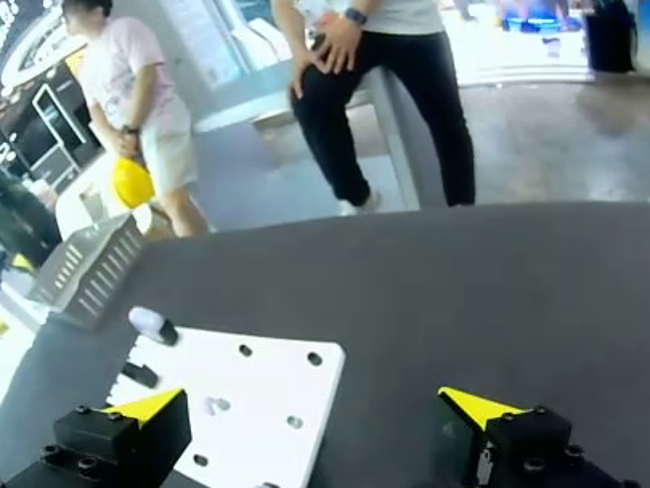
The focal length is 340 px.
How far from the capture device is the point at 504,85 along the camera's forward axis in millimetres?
2124

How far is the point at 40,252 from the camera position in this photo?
98.02 inches

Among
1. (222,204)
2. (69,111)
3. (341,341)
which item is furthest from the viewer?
(69,111)

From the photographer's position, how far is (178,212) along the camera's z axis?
130.5 cm

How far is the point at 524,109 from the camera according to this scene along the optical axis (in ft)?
5.851

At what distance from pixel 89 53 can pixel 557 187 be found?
209.6 cm

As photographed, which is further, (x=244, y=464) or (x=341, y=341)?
(x=341, y=341)

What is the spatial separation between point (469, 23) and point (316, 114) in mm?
2565

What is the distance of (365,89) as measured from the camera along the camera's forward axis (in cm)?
94.6

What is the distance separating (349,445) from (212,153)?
6.434ft

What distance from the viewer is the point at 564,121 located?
1564 mm

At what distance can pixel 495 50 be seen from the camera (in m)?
2.293

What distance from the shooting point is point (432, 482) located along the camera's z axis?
18.6 centimetres

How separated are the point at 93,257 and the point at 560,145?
1958mm

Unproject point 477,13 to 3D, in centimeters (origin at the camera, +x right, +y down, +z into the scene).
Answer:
(134.0, -211.4, 231.0)

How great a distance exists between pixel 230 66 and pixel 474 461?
368.5 centimetres

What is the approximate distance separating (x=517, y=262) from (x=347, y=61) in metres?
0.717

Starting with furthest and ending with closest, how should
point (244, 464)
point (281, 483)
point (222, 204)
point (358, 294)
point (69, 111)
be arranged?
point (69, 111), point (222, 204), point (358, 294), point (244, 464), point (281, 483)

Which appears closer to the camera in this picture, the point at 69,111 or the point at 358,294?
the point at 358,294

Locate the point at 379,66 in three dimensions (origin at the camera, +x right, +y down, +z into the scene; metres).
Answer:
(0.159, -0.532, 0.907)

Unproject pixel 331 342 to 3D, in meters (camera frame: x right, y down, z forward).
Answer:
(0.006, 0.092, 0.308)

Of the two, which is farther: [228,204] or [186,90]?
[186,90]

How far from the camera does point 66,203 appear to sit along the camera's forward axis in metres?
1.601
